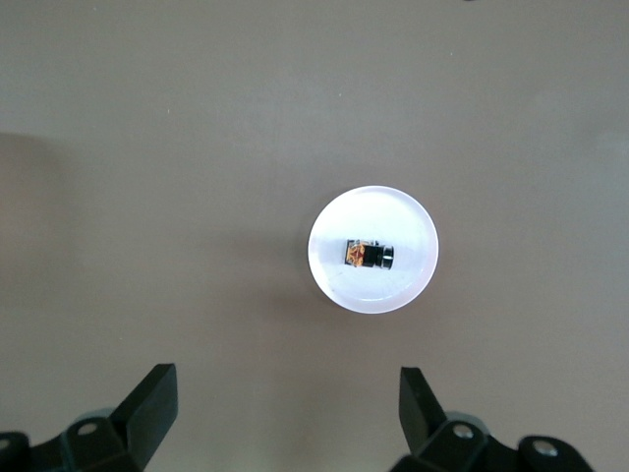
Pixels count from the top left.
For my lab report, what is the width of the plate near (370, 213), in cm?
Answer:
18.5 centimeters
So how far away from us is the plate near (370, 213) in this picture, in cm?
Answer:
54.5 centimeters
